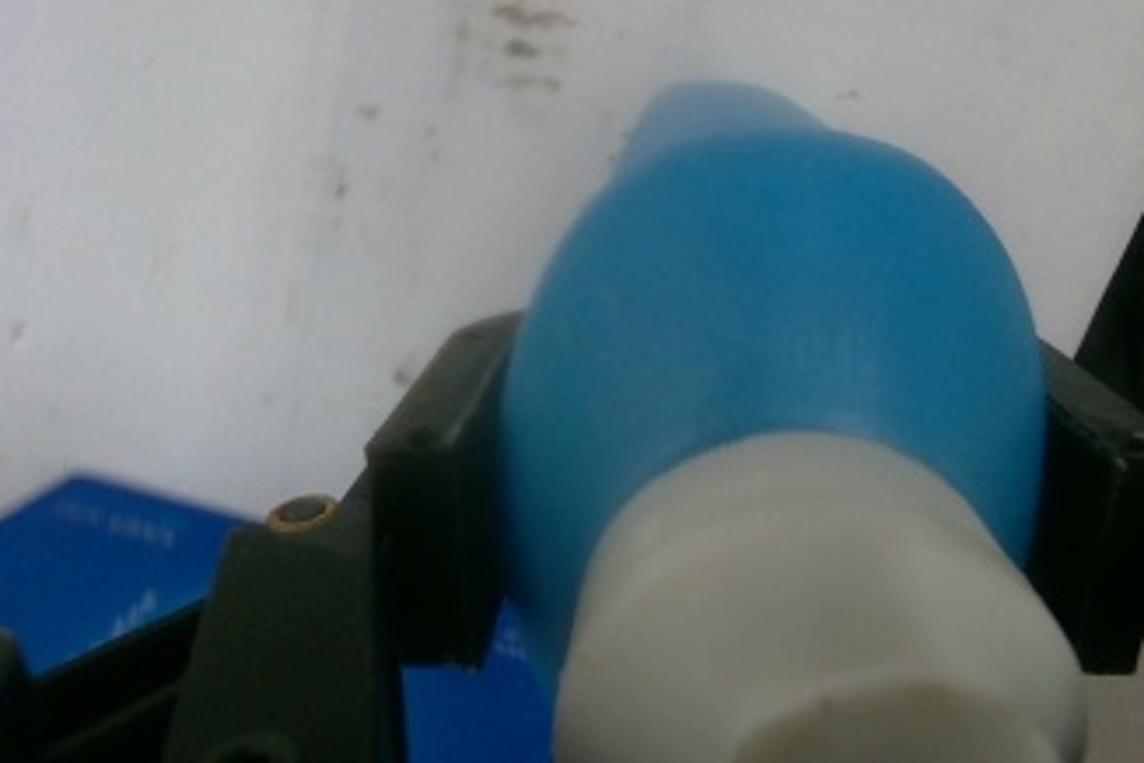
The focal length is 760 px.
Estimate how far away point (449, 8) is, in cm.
26.5
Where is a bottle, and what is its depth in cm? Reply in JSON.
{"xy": [771, 397], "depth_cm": 7.1}
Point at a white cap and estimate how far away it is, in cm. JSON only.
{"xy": [813, 624], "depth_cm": 4.9}
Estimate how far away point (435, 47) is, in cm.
26.9
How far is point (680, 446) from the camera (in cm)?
7.1
